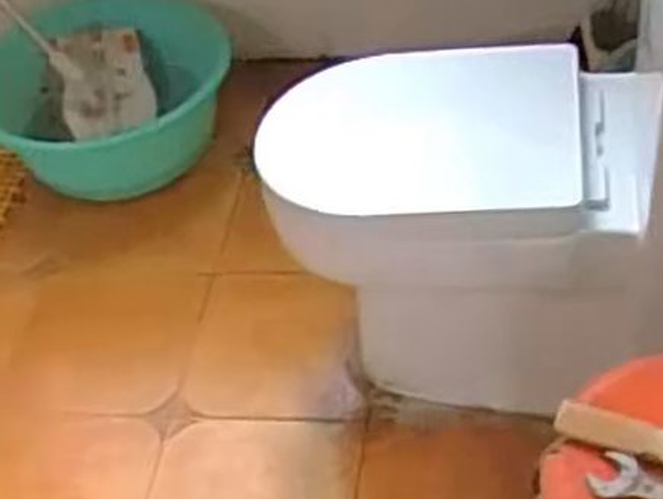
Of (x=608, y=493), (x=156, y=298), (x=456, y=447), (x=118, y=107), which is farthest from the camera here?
(x=118, y=107)

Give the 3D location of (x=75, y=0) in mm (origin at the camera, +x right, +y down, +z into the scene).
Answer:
(-447, -436, 2062)

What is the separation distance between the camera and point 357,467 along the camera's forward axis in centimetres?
158.1

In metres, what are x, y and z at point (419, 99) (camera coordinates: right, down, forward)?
(0.112, -0.189, 1.438)

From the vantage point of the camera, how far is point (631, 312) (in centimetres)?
135.4

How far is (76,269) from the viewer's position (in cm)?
191.6

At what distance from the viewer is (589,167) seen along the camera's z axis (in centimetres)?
135.2

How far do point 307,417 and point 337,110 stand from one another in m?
0.448

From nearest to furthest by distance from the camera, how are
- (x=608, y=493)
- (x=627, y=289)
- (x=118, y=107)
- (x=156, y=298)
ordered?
1. (x=608, y=493)
2. (x=627, y=289)
3. (x=156, y=298)
4. (x=118, y=107)

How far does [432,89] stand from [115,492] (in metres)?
0.708

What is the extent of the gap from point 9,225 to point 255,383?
585 mm

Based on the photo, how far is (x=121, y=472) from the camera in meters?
1.610

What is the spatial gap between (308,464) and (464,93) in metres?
0.563

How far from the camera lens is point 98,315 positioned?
6.094ft

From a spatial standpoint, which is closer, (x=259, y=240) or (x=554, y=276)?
(x=554, y=276)

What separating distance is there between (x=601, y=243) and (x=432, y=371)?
341 mm

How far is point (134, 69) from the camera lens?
2088 millimetres

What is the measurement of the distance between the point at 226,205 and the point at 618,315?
31.04 inches

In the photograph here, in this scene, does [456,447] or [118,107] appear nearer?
[456,447]

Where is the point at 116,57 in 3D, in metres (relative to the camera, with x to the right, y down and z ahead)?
(-0.379, -0.340, 2.070)

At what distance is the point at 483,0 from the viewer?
83.30 inches

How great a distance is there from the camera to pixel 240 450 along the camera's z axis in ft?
5.283
